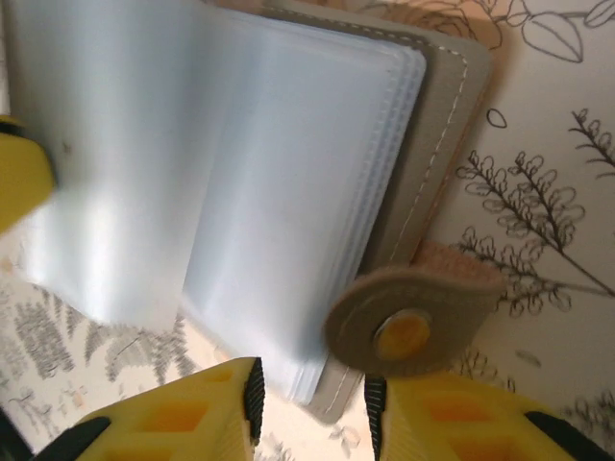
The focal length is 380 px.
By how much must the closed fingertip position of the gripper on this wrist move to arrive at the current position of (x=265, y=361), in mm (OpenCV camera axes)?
(-14, 2, 14)

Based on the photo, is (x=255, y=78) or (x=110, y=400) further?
(x=110, y=400)

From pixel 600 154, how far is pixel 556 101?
0.012 meters

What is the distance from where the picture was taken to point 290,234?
0.308 ft

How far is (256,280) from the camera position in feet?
0.341

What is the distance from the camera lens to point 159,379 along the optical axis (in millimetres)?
163

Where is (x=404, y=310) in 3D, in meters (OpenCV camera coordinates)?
(0.016, 0.014, 0.063)

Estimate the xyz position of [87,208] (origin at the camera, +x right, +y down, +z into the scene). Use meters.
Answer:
(-0.082, -0.008, 0.137)

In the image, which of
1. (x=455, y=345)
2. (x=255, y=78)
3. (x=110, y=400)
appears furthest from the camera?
(x=110, y=400)

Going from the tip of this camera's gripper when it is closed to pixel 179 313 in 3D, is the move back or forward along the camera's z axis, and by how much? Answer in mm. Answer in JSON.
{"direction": "forward", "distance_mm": 50}

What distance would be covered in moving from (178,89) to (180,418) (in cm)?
8.8

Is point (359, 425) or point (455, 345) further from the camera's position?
point (359, 425)

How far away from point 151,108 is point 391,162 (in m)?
0.081

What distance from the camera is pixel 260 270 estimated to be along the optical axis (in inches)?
4.02

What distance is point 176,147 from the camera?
0.376 feet

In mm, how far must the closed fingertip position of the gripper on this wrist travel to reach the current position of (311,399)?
16

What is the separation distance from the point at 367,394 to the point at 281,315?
30mm

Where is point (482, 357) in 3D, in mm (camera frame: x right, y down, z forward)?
(39, 29, 85)

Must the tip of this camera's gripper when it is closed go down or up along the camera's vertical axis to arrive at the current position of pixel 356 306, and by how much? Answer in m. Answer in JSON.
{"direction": "up", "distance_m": 0.023}

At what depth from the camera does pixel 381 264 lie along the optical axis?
0.281 ft

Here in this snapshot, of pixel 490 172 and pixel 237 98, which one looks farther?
pixel 237 98

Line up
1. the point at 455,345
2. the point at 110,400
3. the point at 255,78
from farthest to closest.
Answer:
the point at 110,400 > the point at 255,78 > the point at 455,345

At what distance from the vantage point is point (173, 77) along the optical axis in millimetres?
111

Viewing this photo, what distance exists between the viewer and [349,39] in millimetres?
78

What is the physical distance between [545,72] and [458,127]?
1.7 centimetres

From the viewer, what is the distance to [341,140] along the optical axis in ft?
0.267

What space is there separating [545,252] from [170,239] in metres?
0.105
